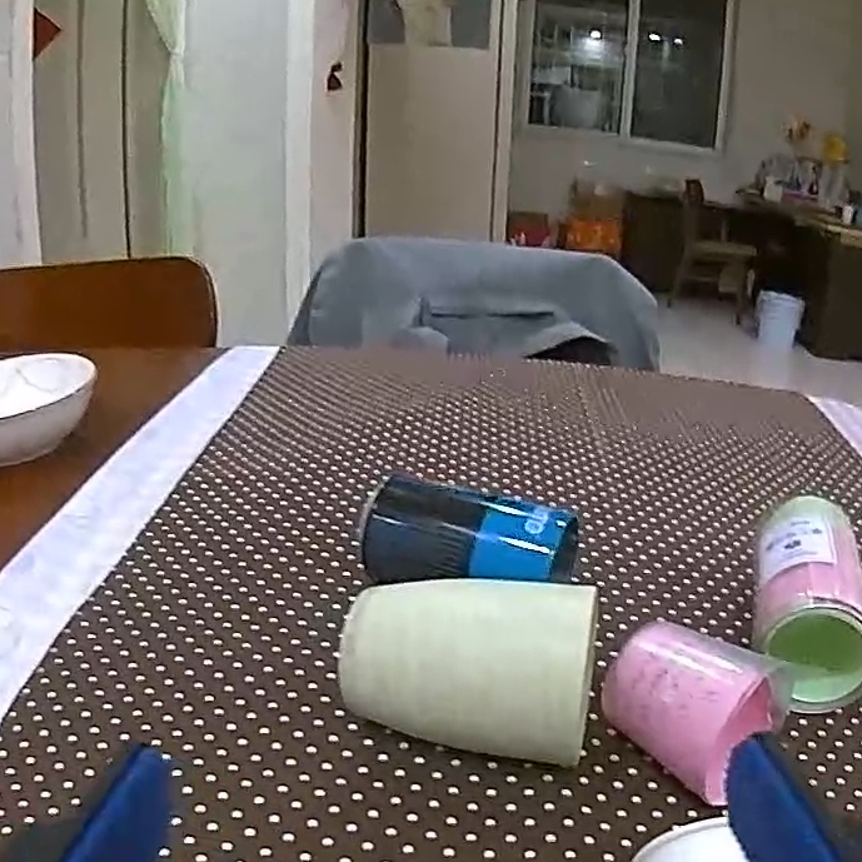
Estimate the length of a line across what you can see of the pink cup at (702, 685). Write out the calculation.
True span ≈ 5.8 cm
Edges: (652, 755), (731, 645)
Span in the image = sqrt((731 - 652)^2 + (755 - 645)^2) = 135 px
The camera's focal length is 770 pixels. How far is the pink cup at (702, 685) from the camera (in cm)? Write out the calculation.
Distance = focal length * true span / span in the image = 770 * 5.8 / 135 = 33.1 cm
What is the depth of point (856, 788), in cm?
31.9
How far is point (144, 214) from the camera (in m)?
2.14
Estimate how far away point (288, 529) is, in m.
0.50
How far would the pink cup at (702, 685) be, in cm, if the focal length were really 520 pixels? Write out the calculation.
Distance = focal length * true span / span in the image = 520 * 5.8 / 135 = 22.3 cm
